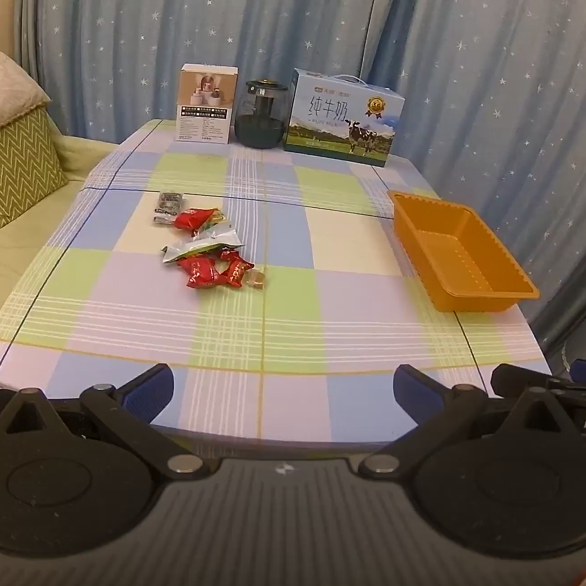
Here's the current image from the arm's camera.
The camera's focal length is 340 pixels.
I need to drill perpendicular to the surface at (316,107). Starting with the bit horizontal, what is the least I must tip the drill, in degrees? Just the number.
3
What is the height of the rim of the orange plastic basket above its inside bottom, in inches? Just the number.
2.6
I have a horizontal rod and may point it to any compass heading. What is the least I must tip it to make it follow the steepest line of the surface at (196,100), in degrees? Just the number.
88
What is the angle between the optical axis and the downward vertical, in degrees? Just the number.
46
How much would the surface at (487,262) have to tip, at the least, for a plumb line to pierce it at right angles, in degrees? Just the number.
75
